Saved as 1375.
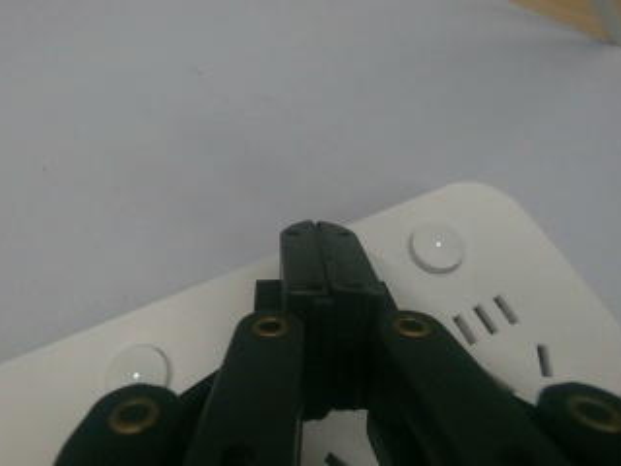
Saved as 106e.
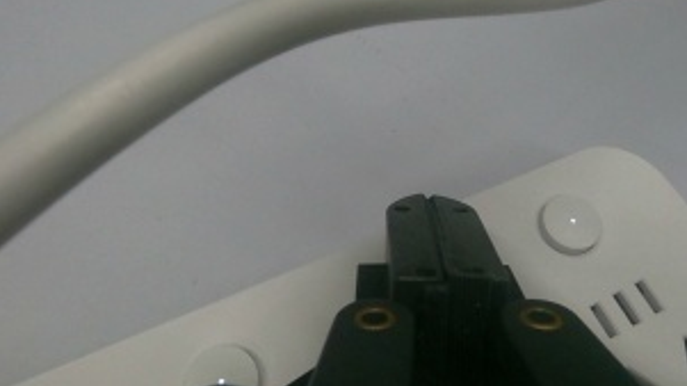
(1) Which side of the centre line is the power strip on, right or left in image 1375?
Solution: right
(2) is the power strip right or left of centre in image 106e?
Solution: right
